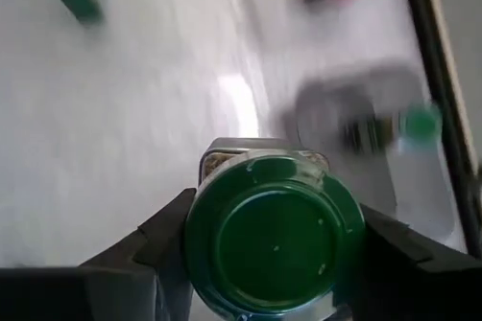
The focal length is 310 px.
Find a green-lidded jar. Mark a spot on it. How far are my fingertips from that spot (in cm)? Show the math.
Where the fingertips would meet: at (263, 203), depth ≈ 10.9 cm
Green-lidded jar: at (275, 225), depth ≈ 7.6 cm
Forward = object depth - fingertip depth = 7.6 - 10.9 = -3.3 cm
Right of the fingertips ≈ 0.0 cm
Down from the fingertips ≈ 0.0 cm
Distance = √(forward² + right² + down²) = √((-3.3)² + 0.0² + 0.0²) = 3.3 cm
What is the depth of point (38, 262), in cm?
35.5
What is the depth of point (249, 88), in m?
0.393
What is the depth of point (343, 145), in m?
0.401
